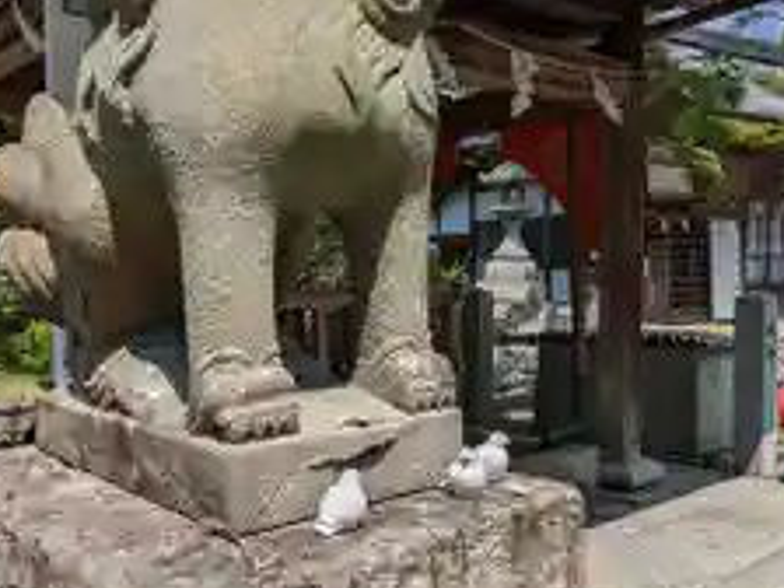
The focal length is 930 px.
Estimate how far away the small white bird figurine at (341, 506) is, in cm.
124.3
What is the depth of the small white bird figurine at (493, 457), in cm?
150.6
